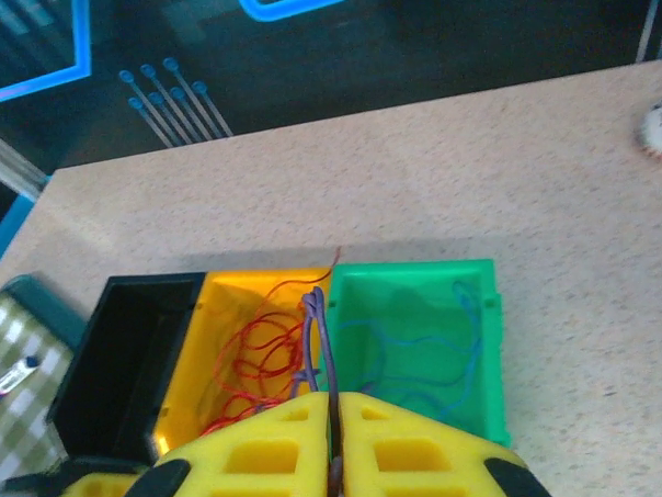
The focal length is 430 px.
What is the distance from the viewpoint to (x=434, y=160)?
470 millimetres

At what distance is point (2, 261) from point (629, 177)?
0.826m

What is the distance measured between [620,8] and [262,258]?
432 mm

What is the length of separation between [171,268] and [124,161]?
0.276 meters

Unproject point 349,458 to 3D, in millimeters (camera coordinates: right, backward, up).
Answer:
(3, -64, -32)

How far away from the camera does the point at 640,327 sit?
12.45 inches

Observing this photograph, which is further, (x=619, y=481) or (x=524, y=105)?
(x=524, y=105)

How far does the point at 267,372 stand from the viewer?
0.386m

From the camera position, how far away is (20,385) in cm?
48.4

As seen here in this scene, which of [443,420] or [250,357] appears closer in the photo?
[443,420]

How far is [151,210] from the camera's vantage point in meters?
0.596

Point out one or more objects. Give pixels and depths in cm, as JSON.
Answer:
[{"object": "black bin", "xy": [129, 349], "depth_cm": 43.4}]

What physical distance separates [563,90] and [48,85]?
2.178 feet

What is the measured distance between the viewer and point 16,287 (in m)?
0.586

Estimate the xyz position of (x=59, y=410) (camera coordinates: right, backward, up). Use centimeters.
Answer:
(-23.2, -36.0, -13.9)

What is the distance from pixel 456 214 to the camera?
0.424 metres

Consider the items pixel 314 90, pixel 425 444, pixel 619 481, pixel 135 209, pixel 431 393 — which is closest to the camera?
pixel 425 444

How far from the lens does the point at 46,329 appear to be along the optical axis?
1.700 ft
